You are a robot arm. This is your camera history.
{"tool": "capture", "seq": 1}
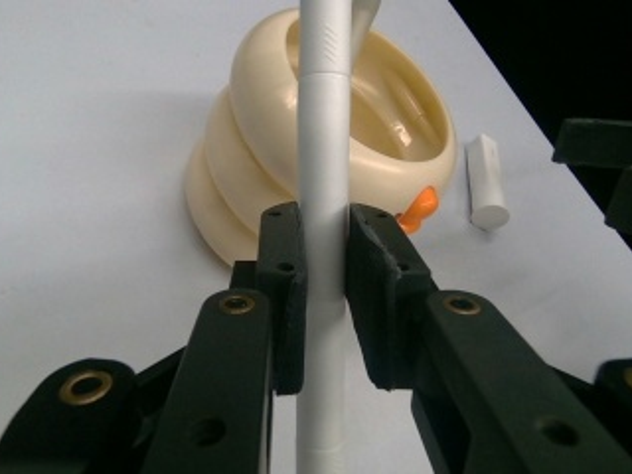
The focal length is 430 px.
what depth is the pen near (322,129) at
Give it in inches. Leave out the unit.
3.5
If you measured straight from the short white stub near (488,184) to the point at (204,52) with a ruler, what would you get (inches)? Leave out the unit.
9.0
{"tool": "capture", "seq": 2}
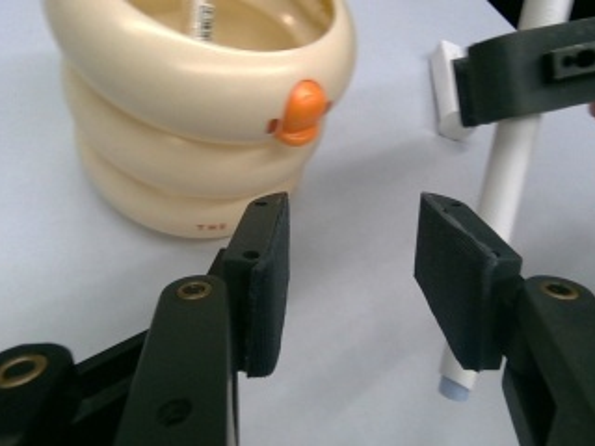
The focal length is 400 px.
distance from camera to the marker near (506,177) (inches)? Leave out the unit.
4.8
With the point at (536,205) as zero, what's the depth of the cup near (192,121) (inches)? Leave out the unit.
-6.4
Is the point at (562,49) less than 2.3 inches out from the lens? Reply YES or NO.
NO
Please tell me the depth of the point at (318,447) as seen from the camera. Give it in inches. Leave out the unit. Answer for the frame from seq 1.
3.7
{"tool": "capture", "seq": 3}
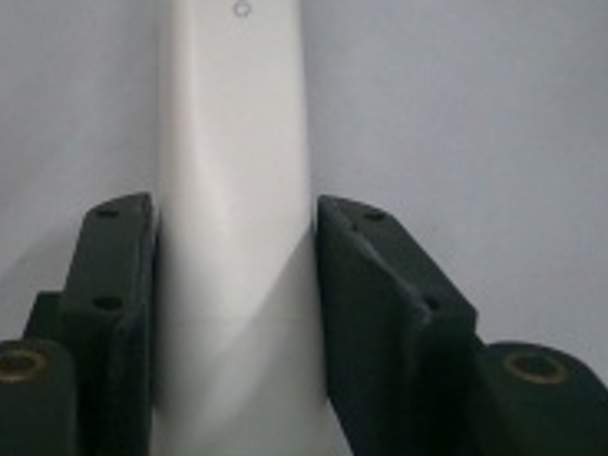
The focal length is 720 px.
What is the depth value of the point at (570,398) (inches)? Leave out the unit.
2.8
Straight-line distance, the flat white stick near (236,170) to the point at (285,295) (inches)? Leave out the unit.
0.7
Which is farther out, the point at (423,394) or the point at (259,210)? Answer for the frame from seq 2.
point at (423,394)
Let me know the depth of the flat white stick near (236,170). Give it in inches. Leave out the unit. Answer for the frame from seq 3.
3.6
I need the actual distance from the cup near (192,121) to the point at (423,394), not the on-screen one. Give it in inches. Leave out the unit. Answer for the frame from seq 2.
6.0
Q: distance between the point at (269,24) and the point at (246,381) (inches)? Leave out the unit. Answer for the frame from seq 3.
1.9
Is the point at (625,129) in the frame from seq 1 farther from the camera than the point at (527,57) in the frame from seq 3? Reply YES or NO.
YES
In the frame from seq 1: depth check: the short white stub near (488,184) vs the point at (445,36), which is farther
point at (445,36)
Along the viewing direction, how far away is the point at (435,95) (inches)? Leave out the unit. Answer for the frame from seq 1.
7.6
